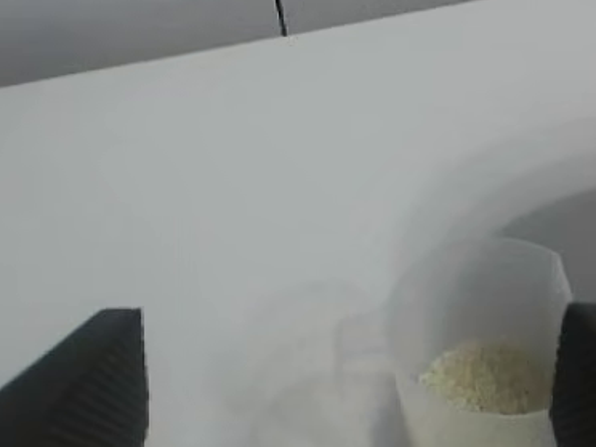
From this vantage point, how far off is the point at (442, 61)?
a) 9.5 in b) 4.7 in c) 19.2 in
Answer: c
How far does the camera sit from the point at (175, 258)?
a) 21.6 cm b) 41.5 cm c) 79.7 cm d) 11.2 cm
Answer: b
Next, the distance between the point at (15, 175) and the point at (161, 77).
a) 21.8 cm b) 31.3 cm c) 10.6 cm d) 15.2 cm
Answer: c
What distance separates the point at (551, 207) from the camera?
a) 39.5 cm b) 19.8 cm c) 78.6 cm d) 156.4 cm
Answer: a
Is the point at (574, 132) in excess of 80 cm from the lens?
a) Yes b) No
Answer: b
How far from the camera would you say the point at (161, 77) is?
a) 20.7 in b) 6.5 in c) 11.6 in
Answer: a
